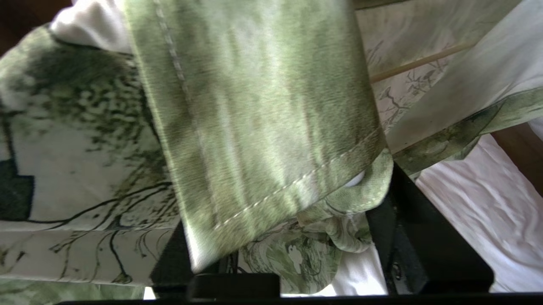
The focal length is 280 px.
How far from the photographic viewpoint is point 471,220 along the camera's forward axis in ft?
1.947

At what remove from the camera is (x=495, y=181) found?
633 millimetres

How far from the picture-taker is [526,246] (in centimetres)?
55.7

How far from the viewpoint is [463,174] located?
0.649 metres

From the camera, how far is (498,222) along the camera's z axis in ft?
1.917

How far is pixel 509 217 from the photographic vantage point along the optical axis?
587 millimetres

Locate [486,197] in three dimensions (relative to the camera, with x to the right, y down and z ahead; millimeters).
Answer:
(494, 95, 615)

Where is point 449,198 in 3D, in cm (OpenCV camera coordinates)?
(41.2, 9.9, 62.3)

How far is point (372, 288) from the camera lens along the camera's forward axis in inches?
21.57

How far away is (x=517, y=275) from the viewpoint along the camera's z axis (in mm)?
532

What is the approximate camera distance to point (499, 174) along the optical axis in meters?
0.642
